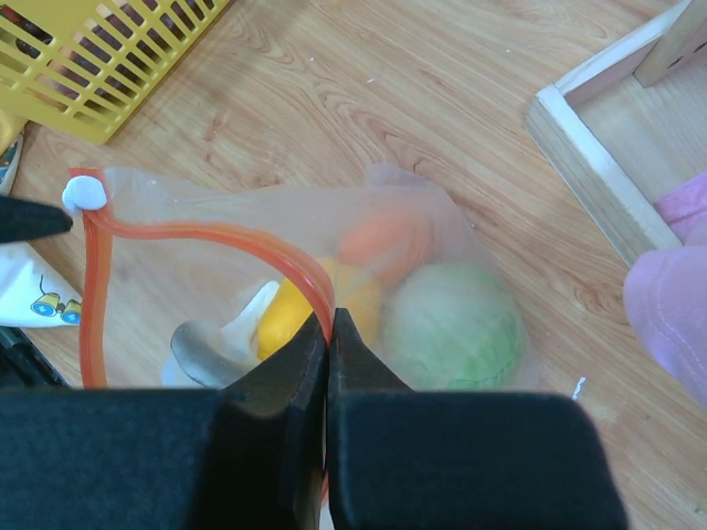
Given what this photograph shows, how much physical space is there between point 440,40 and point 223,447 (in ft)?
1.413

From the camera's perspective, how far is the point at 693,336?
0.143 metres

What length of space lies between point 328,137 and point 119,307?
25.8 cm

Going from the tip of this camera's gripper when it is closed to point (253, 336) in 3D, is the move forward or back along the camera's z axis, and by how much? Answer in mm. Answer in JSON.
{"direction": "forward", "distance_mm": 118}

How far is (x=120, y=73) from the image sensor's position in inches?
15.67

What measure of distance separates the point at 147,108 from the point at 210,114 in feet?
0.241

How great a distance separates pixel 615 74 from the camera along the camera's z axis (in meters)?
0.331

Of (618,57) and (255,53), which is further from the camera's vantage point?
(255,53)

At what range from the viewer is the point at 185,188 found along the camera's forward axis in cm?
41.9

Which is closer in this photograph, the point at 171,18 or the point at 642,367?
the point at 642,367

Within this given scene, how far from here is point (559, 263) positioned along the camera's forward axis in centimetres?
34.5

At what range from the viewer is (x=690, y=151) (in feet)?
1.096

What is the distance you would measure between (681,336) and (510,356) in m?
0.130

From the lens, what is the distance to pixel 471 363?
26.3 centimetres

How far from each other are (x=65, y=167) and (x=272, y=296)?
12.88 inches

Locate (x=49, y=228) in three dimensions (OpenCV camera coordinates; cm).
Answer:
(-10.7, -1.2, 15.1)

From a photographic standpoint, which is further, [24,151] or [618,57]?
[24,151]

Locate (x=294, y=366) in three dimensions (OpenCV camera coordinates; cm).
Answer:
(-1.2, 2.2, 9.2)

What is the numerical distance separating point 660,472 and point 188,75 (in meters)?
0.539

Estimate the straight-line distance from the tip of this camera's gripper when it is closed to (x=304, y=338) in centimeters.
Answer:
3.8

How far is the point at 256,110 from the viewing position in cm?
41.8

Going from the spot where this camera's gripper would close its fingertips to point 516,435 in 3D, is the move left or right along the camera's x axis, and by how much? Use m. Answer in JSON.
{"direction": "right", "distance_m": 0.019}

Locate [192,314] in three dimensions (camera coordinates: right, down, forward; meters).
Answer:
(-0.146, 0.048, 0.397)

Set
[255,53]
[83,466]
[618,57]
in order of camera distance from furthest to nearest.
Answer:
[255,53], [618,57], [83,466]

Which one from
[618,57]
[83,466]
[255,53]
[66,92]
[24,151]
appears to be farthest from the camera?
[24,151]

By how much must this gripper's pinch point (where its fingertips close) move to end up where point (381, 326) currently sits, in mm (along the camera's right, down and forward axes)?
(27, 23, 137)

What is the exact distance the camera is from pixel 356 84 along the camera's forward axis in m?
0.402
